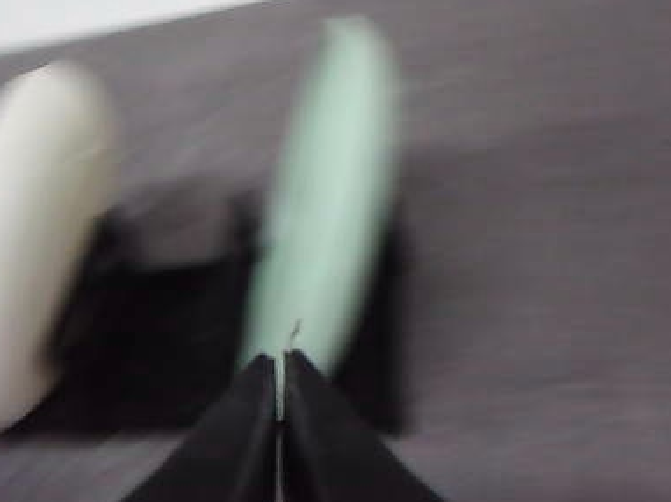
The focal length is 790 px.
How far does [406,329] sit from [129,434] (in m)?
0.158

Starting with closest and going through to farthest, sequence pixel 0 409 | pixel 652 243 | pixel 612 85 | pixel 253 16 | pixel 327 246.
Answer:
pixel 327 246 → pixel 0 409 → pixel 652 243 → pixel 612 85 → pixel 253 16

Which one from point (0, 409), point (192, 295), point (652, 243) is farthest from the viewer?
point (192, 295)

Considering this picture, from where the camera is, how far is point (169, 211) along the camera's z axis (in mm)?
562

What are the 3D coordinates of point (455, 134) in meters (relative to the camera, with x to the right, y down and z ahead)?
(0.080, -0.078, 0.533)

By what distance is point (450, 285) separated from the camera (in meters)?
0.448

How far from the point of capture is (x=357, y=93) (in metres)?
0.307

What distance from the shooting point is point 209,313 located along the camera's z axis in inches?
16.10

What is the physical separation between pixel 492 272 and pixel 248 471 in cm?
37.1

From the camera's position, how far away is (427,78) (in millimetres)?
586

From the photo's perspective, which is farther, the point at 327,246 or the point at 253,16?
the point at 253,16

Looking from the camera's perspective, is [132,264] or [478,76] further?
[478,76]

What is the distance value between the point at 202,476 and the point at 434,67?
53.9 centimetres

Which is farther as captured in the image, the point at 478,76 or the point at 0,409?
the point at 478,76

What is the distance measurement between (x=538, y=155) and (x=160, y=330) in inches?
10.02

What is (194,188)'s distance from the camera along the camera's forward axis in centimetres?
57.2

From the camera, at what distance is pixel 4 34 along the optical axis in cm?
81.5

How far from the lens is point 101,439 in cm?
43.2

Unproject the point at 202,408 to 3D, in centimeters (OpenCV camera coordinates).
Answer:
(-6.9, 8.2, 41.7)

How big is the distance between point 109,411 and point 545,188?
0.920 ft

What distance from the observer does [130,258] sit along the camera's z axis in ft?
1.761

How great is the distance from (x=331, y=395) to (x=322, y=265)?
7.04 inches

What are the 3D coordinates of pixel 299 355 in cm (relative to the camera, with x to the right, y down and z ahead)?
(-0.6, 1.7, 12.7)
